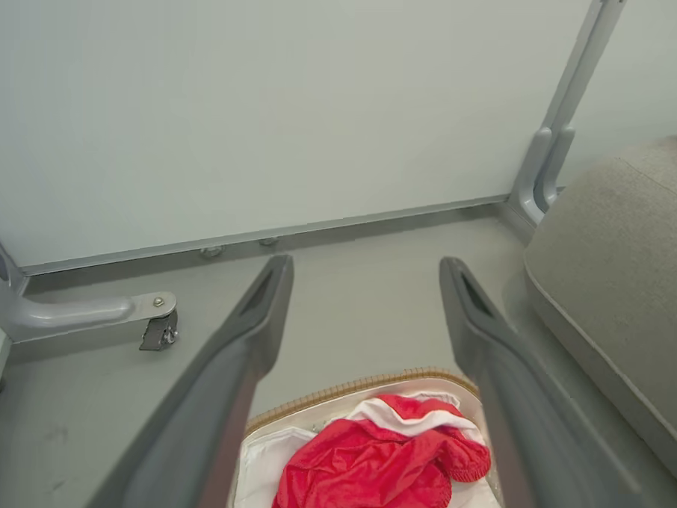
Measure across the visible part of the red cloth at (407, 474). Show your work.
True span ≈ 20.6 cm
Edge pixels: (282, 474), (485, 474)
Span in pixels = 485 - 282 = 203 px
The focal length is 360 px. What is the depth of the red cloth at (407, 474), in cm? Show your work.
Distance from the camera = focal length * true span / span in pixels = 360 * 20.6 / 203 = 36.5 cm
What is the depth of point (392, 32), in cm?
51.5
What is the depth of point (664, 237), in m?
0.399
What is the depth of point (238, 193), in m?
0.598
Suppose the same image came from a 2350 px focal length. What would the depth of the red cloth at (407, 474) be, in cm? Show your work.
Distance from the camera = focal length * true span / span in pixels = 2350 * 20.6 / 203 = 238.5 cm
